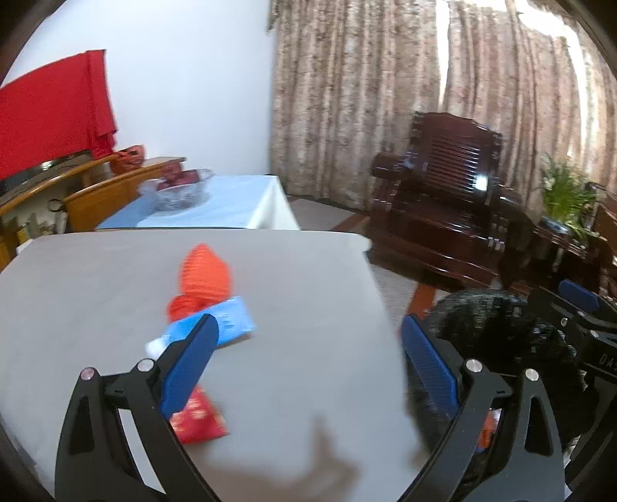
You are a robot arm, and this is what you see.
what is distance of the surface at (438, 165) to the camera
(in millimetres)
Roughly 1443 millimetres
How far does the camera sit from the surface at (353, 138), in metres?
Roughly 1.885 metres
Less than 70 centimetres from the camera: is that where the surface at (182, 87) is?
No
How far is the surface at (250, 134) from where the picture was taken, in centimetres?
Roughly 219.1 centimetres
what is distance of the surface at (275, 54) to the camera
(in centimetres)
Roughly 190.3 centimetres
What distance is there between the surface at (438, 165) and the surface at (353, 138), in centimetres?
Roughly 79.1 centimetres
